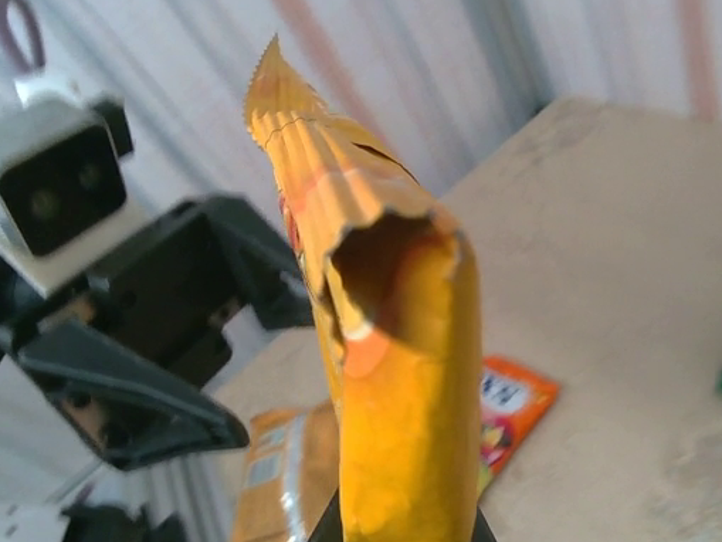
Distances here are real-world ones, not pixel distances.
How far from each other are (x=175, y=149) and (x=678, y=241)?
58.4 cm

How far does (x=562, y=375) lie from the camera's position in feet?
1.647

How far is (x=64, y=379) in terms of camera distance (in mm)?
193

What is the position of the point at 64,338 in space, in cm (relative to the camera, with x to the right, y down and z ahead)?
(-10.1, 2.3, 19.5)

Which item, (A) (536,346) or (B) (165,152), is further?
(B) (165,152)

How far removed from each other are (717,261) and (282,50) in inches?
21.62

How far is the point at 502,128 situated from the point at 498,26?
0.153 metres

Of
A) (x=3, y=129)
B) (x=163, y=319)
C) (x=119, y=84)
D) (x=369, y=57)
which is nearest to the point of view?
(x=3, y=129)

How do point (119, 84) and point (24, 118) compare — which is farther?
point (119, 84)

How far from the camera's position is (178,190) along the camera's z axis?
0.729m

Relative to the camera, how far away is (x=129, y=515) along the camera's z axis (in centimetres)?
51.1

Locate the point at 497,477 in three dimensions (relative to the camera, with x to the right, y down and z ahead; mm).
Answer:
(117, 177, 466)

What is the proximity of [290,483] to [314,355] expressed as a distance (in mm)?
202

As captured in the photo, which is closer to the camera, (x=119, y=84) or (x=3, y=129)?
(x=3, y=129)

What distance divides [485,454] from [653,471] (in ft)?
0.426

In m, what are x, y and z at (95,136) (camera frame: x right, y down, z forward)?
(-0.090, -0.046, 0.197)

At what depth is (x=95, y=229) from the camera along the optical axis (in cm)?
22.7

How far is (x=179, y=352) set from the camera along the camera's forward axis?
0.248m

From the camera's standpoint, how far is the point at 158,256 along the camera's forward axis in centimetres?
23.0

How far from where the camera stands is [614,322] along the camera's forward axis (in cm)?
51.1

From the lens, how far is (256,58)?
706 mm

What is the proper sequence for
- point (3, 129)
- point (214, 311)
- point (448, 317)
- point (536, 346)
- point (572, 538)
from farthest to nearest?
point (536, 346)
point (572, 538)
point (214, 311)
point (3, 129)
point (448, 317)

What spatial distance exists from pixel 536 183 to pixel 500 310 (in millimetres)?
212
